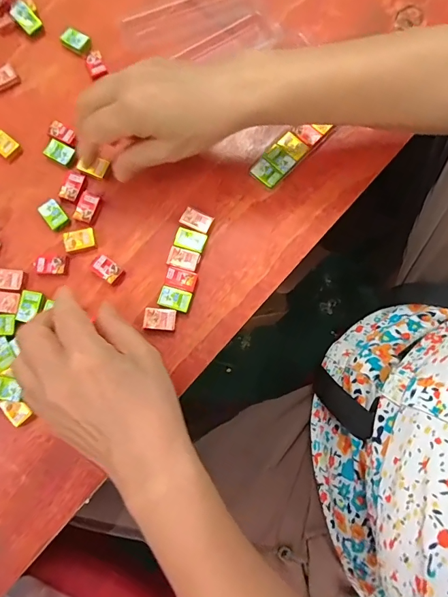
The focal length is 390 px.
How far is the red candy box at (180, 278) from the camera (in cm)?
32.0
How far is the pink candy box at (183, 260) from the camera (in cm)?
32.3
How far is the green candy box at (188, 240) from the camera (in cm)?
32.6
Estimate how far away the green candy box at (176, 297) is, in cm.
31.7
